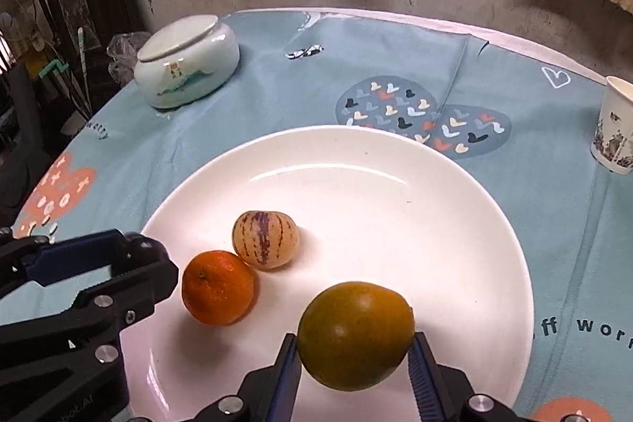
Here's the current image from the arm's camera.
Would the yellow-green fruit near 356,331 need a longer hook than the paper cup to pull it in to the camera?
A: no B: yes
Answer: A
If paint floods the photo upward from the bottom, does the yellow-green fruit near 356,331 stay clear of it longer than the paper cup?
A: yes B: no
Answer: B
In a photo editor, should I drag the yellow-green fruit near 356,331 right or left to bring it horizontally closer to the paper cup?
A: right B: left
Answer: A
If the robot pushed the yellow-green fruit near 356,331 sideways toward the paper cup, would it push to the right or left, as seen by the camera?
A: left B: right
Answer: B
Taking min over x of the image's centre point and the blue cloth near 596,256, which would be picked, the object or the centre?
A: the centre B: the object
Answer: A
